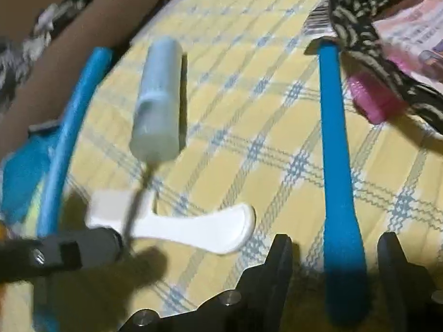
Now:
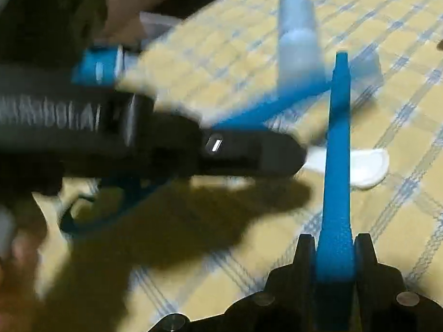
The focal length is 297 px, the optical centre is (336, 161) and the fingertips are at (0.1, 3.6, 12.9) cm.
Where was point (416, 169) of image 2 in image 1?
[262, 222]
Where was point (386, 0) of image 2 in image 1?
[258, 14]
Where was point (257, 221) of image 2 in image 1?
[132, 295]
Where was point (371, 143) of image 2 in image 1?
[218, 200]
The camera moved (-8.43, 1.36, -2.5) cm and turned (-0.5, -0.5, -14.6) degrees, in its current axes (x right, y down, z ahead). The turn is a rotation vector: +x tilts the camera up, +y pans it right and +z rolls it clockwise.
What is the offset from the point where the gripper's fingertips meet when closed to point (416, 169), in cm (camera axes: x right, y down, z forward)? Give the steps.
Same point in image 1: (262, 222)
Lens distortion: small
Without the rotation = (262, 222) rotated by (0.5, 0.5, 14.6) degrees = (252, 199)
Parallax in x = 252 - 416 = -164 px
Pixels from centre = 252 - 336 = -84 px
Depth = (focal length * move right - pixels from centre * move ahead) / parallax = (297 * (-8.43) - (-84) * (-2.5)) / (-164) = (-2503.71 - 210) / (-164) = -2713.71 / (-164) = 16.5 cm
Right of the camera ~ 4.6 cm
Down from the camera ~ 0.4 cm
From the fingertips = (right, down, depth) - fingertips = (4.6, 0.4, 16.5) - (0.1, 3.6, 12.9) = (4.5, -3.2, 3.6) cm
Between the fingers? no
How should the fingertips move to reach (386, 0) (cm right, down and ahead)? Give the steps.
Same point in image 1: (258, 14)
Lens distortion: too large to triangulate
Depth ~ 26.8 cm
Right of the camera ~ 5.1 cm
Down from the camera ~ -16.5 cm
From the fingertips = (right, down, depth) - fingertips = (5.1, -16.5, 26.8) - (0.1, 3.6, 12.9) = (5.0, -20.1, 13.9) cm
Between the fingers? no
